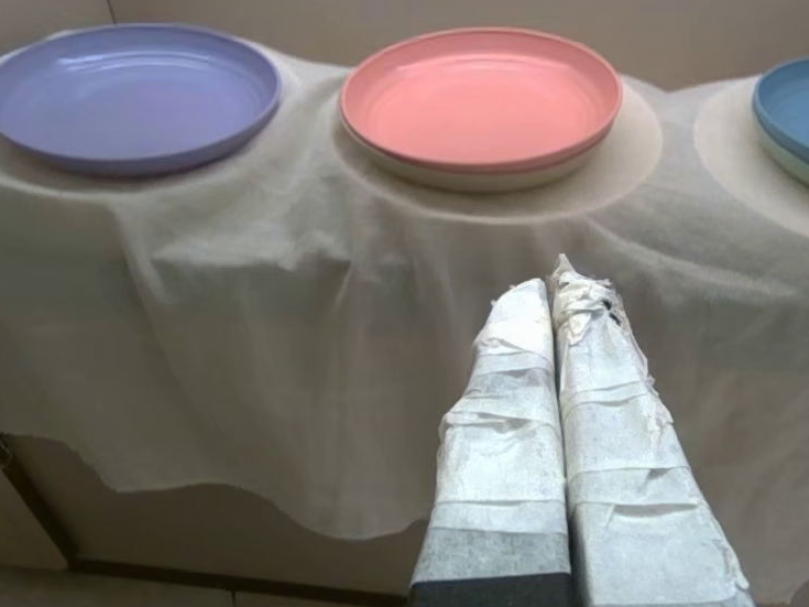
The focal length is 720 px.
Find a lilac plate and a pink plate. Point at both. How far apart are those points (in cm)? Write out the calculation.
Lilac plate: pixel (124, 99), depth ≈ 52.5 cm
Pink plate: pixel (482, 99), depth ≈ 53.3 cm
Gap in the image plane ≈ 26.5 cm
Depth gap = 53.3 - 52.5 = 0.8 cm
Distance = √(gap in the image plane² + depth gap²) = √(26.5² + 0.8²) = 26.5 cm
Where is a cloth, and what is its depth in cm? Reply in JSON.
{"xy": [208, 323], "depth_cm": 46.2}
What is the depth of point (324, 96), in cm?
53.2
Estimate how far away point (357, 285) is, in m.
0.46
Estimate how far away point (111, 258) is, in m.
0.45
